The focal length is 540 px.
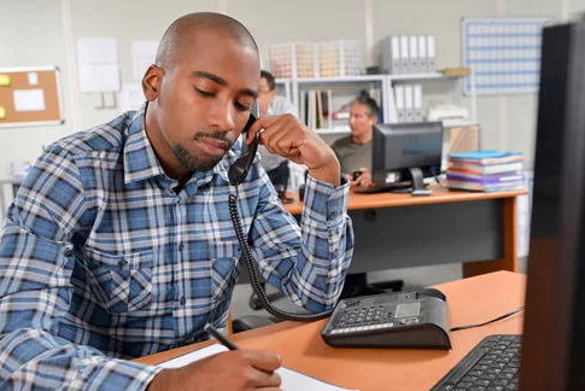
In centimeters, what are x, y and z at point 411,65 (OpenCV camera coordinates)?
(104, -112, 467)

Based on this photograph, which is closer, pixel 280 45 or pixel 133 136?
pixel 133 136

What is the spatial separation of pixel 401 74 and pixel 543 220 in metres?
4.55

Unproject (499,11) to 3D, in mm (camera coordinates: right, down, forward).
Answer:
(1961, -1738, 5098)

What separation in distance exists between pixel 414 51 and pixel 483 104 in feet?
3.18

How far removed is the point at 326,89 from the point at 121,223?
3900 millimetres

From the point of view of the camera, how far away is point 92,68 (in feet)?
14.7

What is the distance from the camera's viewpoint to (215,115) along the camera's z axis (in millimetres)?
1043

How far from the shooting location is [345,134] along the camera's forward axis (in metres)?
4.73

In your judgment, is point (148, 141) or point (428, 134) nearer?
point (148, 141)

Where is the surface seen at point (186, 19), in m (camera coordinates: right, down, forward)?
(-0.21, -0.35, 1.08)

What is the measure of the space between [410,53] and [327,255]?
12.8 feet

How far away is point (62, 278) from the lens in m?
0.89

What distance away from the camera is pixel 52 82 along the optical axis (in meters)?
4.43

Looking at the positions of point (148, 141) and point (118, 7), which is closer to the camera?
point (148, 141)

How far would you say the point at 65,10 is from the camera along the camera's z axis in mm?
4420

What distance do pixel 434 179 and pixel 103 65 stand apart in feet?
9.51

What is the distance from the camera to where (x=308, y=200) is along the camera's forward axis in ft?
3.77

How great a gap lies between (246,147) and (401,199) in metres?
1.52

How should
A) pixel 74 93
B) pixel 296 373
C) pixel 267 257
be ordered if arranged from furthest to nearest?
pixel 74 93 → pixel 267 257 → pixel 296 373

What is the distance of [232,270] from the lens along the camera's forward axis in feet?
3.83

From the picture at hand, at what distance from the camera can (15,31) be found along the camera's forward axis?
435cm

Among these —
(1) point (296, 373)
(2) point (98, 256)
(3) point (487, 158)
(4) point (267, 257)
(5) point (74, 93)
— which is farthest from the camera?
(5) point (74, 93)
